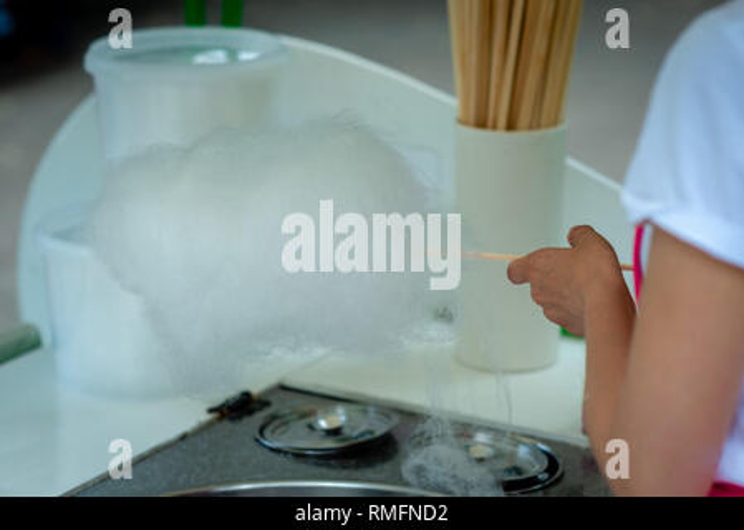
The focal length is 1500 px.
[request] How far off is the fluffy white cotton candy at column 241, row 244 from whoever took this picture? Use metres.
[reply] ~1.22 m.
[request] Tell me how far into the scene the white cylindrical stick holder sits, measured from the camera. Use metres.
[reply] ~1.50 m.
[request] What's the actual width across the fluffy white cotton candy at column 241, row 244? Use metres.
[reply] ~0.27 m.
